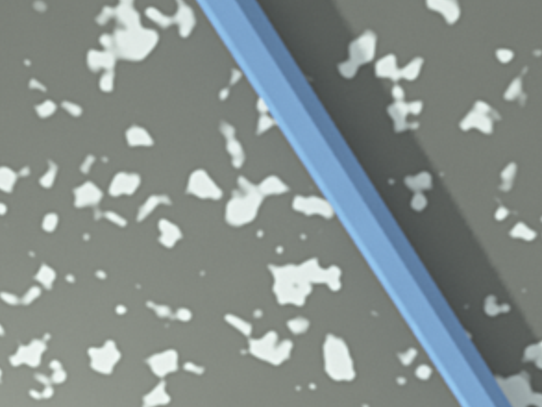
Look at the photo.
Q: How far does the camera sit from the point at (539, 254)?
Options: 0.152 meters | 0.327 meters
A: 0.152 meters
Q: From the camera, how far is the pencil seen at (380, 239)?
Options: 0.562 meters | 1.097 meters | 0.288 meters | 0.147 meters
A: 0.147 meters
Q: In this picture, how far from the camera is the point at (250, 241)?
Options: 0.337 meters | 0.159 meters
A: 0.159 meters
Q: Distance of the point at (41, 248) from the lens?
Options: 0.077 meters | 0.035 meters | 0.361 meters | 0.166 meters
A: 0.166 meters
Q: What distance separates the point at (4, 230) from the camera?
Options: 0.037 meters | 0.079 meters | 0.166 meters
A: 0.166 meters
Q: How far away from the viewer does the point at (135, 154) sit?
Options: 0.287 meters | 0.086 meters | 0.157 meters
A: 0.157 meters
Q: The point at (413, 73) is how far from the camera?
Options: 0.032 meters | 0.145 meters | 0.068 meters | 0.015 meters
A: 0.145 meters
